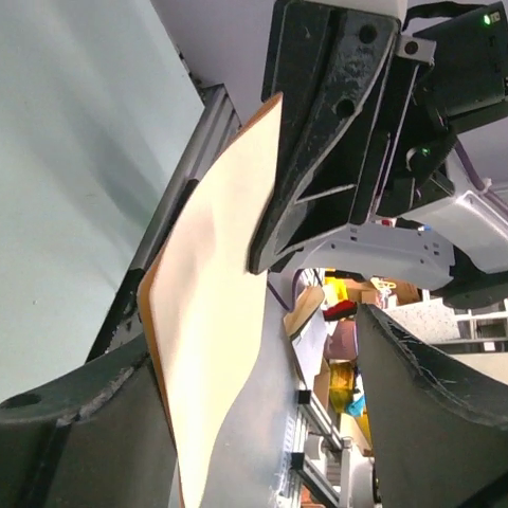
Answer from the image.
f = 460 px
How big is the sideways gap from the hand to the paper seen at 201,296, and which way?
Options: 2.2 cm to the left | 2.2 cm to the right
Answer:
2.2 cm to the left
